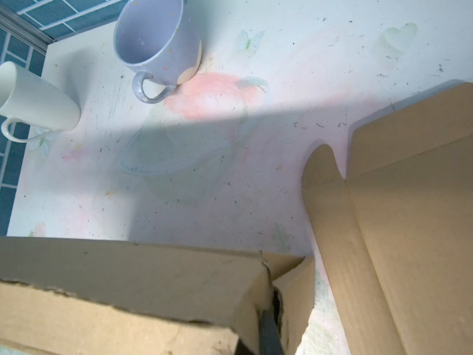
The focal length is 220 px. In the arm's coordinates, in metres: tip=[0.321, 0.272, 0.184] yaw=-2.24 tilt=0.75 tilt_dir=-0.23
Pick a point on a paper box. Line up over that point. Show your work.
Paper box: at (440, 226)
Spot straight below the gripper: (311, 273)
Offset right in the picture ≈ 0.126 m
Offset up in the picture ≈ 0.046 m
Picture right, in the arm's axes = (cos(yaw), sin(yaw)) = (cos(-2.24), sin(-2.24)) = (-0.620, -0.784)
Picture up, in the arm's axes = (-sin(yaw), cos(yaw)) = (0.784, -0.620)
Move = offset right × picture right + offset up × picture up = 0.126 × (-0.620, -0.784) + 0.046 × (0.784, -0.620) = (-0.042, -0.127) m
Target = tip + move = (0.321, 0.272) + (-0.042, -0.127) = (0.279, 0.145) m
Length of the move = √((-0.042)² + (-0.127)²) = 0.134 m
Lined up before moving (within 0.02 m)? 0.134 ≥ 0.02, so no
